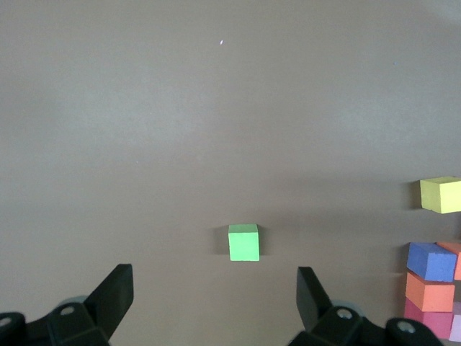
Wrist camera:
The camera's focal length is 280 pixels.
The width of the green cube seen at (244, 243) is 0.061 meters.
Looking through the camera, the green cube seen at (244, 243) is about 0.560 meters away.
